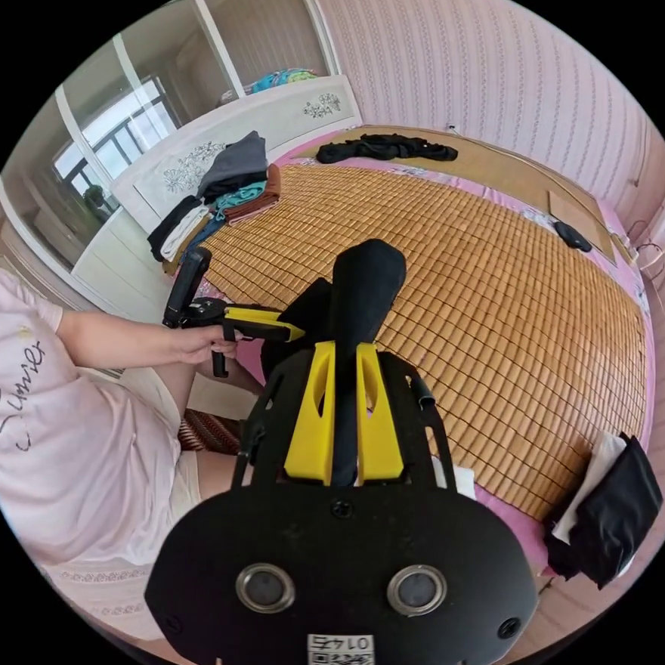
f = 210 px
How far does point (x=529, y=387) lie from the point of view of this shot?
Roughly 10.6 in from the viewpoint.
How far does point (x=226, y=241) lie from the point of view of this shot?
Roughly 28.1 in from the viewpoint.
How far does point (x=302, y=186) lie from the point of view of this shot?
Roughly 30.8 in from the viewpoint.
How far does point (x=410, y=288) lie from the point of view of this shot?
Roughly 16.8 in from the viewpoint.
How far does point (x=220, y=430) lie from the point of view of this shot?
Roughly 21.6 in from the viewpoint.
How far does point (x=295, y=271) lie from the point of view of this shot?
Roughly 20.8 in from the viewpoint.
